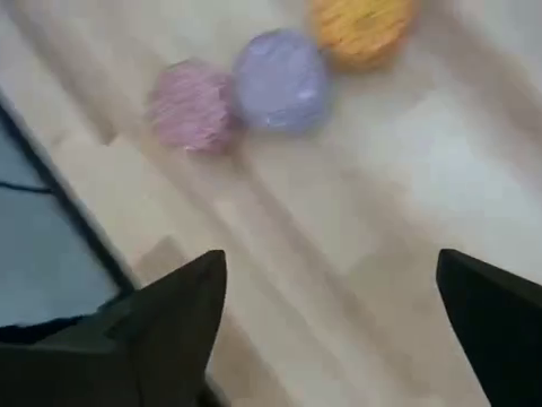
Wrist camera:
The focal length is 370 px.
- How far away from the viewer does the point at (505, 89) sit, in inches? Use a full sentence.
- Along the camera's viewing axis, the point at (505, 89) is 9.0in out.
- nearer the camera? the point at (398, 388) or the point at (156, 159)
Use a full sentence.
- When the point at (398, 388) and the point at (156, 159) are compared by distance to the camera, the closer is the point at (398, 388).
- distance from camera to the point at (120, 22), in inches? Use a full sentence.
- In camera coordinates, the point at (120, 22) has a depth of 12.4in.
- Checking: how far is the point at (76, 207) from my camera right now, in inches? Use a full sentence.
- Relative to the camera, the point at (76, 207) sits at a depth of 13.2in.
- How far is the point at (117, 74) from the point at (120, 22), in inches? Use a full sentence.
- The point at (117, 74) and the point at (120, 22) are 1.7in apart.
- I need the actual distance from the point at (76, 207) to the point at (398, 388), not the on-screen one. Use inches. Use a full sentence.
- Taking depth into account, the point at (76, 207) and the point at (398, 388) are 11.9in apart.
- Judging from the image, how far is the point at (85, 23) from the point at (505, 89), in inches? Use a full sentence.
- The real-world distance between the point at (85, 23) and the point at (505, 89) is approximately 13.2in.
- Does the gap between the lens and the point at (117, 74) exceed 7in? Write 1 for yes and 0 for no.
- 1
